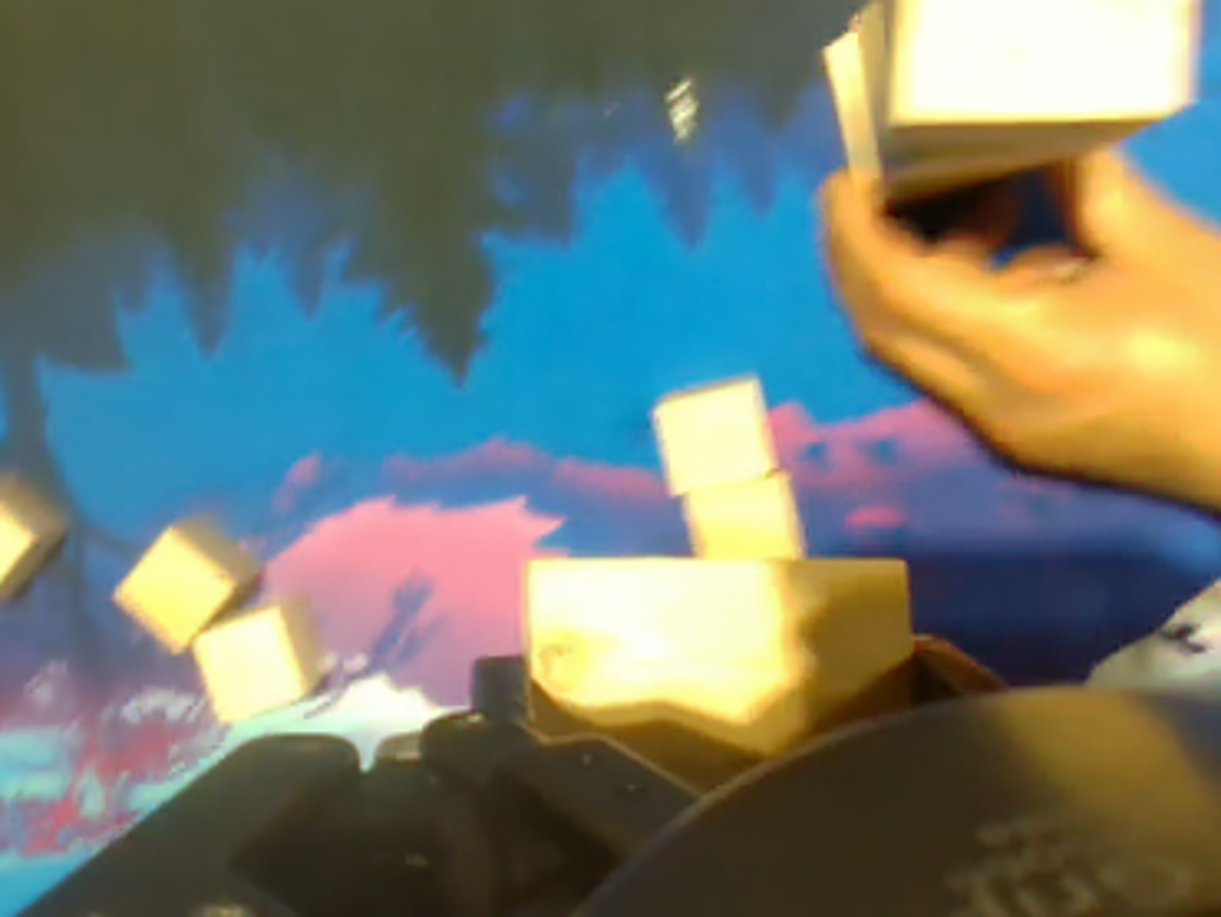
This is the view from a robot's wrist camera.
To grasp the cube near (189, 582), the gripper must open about 39 mm.
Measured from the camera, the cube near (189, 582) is 492 mm away.
